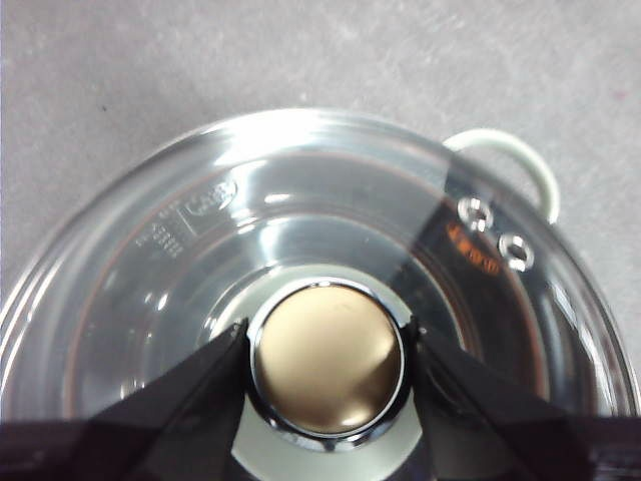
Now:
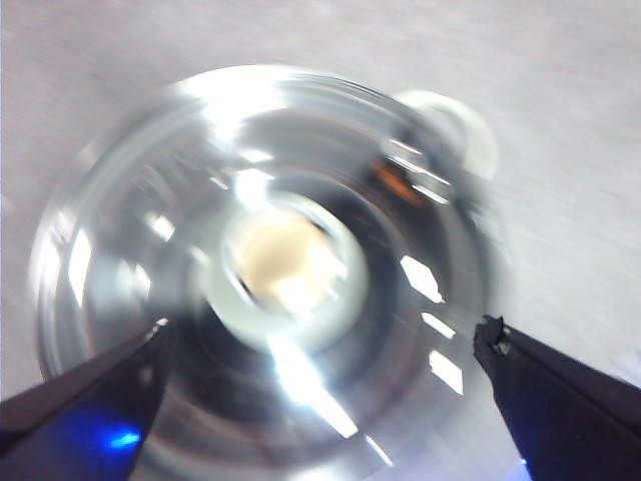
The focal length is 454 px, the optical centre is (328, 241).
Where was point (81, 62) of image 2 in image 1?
[87, 94]
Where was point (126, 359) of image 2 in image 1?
on the gripper
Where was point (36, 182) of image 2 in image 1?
[33, 226]
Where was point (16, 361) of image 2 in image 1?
hidden
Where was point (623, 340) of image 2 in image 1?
out of view
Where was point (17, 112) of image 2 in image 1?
[15, 149]
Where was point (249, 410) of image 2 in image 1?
on the gripper
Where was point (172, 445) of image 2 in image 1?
on the gripper
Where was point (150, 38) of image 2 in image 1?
[162, 67]
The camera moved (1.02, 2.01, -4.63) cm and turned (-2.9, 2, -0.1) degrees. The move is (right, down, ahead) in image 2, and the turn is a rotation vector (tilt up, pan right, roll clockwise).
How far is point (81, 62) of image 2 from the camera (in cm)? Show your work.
In image 1: (87, 94)
Lens distortion: small
Without the rotation = (87, 94) rotated by (2.9, -2, 0.1) degrees = (62, 65)
Disparity in x = 62 - 81 = -19 px
Pixels from centre = 62 - 328 = -266 px
Depth = (focal length * move right - pixels from centre * move ahead) / disparity = (454 * 1.02 - (-266) * (-4.63)) / (-19) = (463.08 - 1231.58) / (-19) = -768.5 / (-19) = 40.4 cm
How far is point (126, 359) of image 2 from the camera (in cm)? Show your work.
In image 1: it moves with the camera, so can't triangulate
Estimated depth ≈ 8.6 cm
